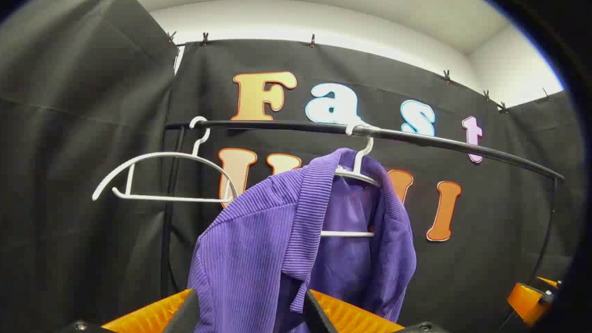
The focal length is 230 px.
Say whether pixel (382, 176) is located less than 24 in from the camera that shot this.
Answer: yes
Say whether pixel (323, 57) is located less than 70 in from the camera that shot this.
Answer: yes
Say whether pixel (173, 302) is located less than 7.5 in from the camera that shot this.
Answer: yes
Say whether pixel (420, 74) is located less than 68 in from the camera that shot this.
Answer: yes
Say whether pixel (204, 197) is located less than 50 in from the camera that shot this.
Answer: yes
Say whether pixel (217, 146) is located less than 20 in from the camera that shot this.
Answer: no
